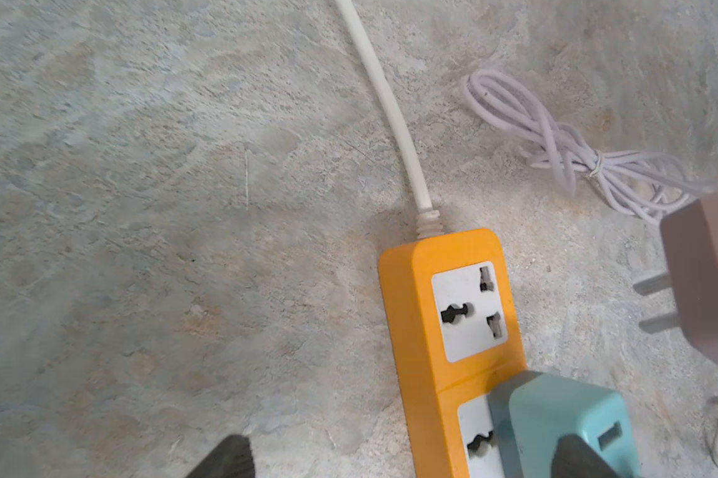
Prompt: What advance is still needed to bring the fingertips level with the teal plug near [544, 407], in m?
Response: 0.039 metres

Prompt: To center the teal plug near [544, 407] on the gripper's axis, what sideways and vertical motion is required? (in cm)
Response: Right 4.8 centimetres; down 3.5 centimetres

